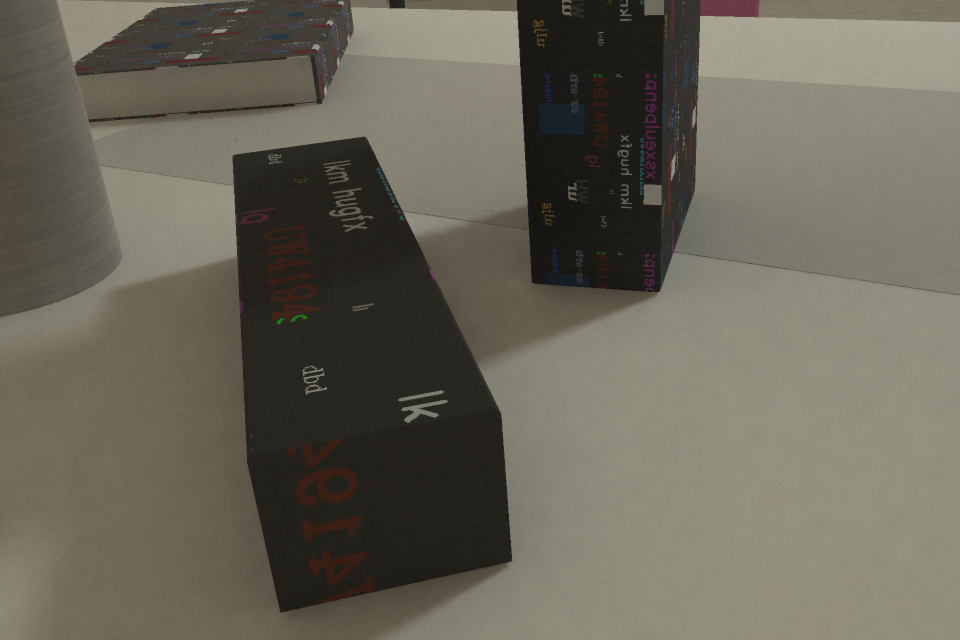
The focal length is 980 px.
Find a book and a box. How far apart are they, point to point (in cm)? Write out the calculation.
Book: pixel (217, 59), depth ≈ 51.8 cm
Box: pixel (357, 386), depth ≈ 19.0 cm
Difference across the image ≈ 18.9 cm
Depth difference = 51.8 − 19.0 = 32.8 cm
Straight-line distance = √(difference across the image² + depth difference²) = √(18.9² + 32.8²) = 37.9 cm
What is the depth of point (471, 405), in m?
0.18
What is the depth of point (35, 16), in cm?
29.8
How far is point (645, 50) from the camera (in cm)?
26.4
